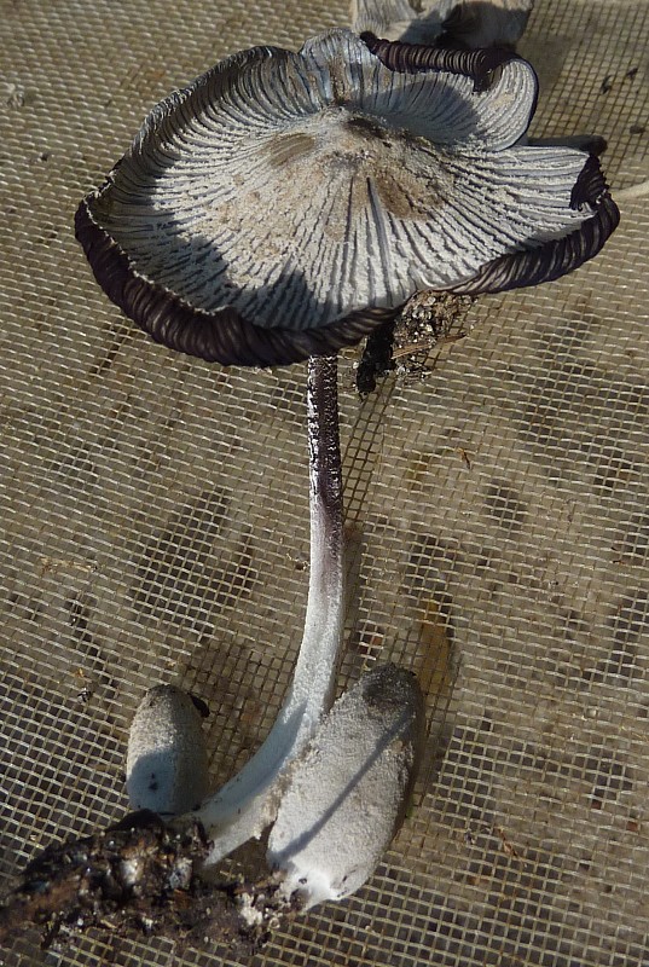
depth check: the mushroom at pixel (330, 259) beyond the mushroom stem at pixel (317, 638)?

no

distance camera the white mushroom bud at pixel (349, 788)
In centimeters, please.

The camera is 16.7 centimeters from the white mushroom bud at pixel (349, 788).

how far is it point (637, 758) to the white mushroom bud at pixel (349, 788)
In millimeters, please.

About 41 millimeters, straight-line.

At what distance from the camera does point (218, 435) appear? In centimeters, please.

Close to 21.2 centimeters.

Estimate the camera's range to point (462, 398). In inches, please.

Its depth is about 8.2 inches.

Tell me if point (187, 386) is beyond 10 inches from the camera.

no

